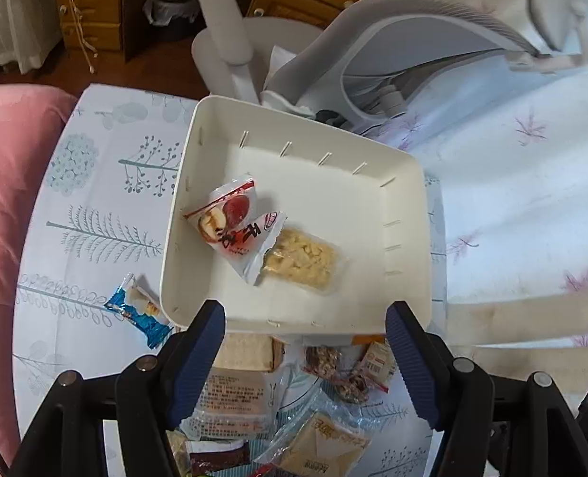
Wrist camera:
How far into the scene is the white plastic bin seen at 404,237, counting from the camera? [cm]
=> approx. 41.6 cm
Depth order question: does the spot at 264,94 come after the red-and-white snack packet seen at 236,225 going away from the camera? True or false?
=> true
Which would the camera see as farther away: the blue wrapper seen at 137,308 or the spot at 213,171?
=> the spot at 213,171
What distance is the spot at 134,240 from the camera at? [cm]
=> approx. 32.0 cm
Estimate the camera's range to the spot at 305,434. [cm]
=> approx. 31.0 cm
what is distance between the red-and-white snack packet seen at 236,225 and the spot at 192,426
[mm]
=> approx. 237 mm
